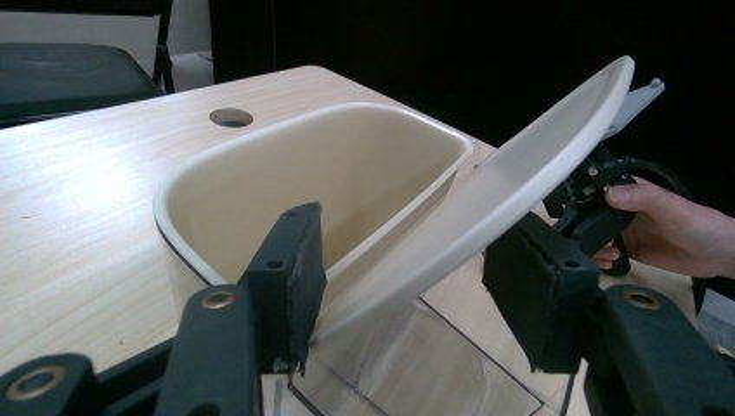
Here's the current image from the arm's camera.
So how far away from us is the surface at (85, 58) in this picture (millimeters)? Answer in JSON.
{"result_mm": 1039}
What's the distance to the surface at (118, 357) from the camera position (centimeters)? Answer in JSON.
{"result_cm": 21}
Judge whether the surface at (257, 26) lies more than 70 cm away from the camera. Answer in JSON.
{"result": true}
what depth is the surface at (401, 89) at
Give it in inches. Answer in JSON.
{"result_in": 43}
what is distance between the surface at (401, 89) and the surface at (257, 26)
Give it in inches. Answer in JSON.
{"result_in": 27}
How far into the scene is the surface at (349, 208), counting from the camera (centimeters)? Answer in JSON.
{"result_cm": 25}
